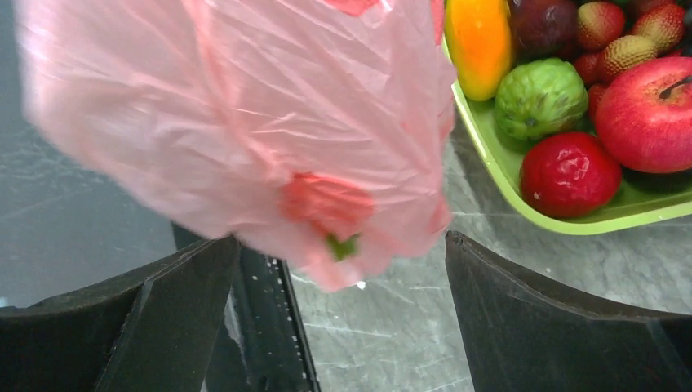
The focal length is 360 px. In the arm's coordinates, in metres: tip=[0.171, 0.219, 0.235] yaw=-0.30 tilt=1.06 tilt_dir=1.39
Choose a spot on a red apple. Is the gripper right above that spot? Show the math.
Red apple: at (642, 122)
Spot straight below the gripper: (394, 249)
Gap right in the picture ≈ 0.179 m
Gap up in the picture ≈ 0.081 m
Picture right, in the arm's axes = (cos(yaw), sin(yaw)) = (cos(-0.30), sin(-0.30)) = (0.955, -0.296)
Picture up, in the arm's axes = (-sin(yaw), cos(yaw)) = (0.296, 0.955)
Move = gap right · picture right + gap up · picture up = 0.179 · (0.955, -0.296) + 0.081 · (0.296, 0.955) = (0.195, 0.024) m
Target = tip + move = (0.171, 0.219) + (0.195, 0.024) = (0.366, 0.243) m
Distance to move = √(0.195² + 0.024²) = 0.196 m
Lined up (within 0.02 m)? 0.196 ≥ 0.02, so no
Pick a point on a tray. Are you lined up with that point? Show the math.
Tray: at (640, 212)
Spot straight below the gripper: (394, 249)
Gap right in the picture ≈ 0.191 m
Gap up in the picture ≈ 0.023 m
Picture right, in the arm's axes = (cos(yaw), sin(yaw)) = (cos(-0.30), sin(-0.30)) = (0.955, -0.296)
Picture up, in the arm's axes = (-sin(yaw), cos(yaw)) = (0.296, 0.955)
Move = gap right · picture right + gap up · picture up = 0.191 · (0.955, -0.296) + 0.023 · (0.296, 0.955) = (0.189, -0.035) m
Target = tip + move = (0.171, 0.219) + (0.189, -0.035) = (0.360, 0.184) m
Distance to move = √(0.189² + (-0.035)²) = 0.192 m
Lined up (within 0.02 m)? 0.192 ≥ 0.02, so no
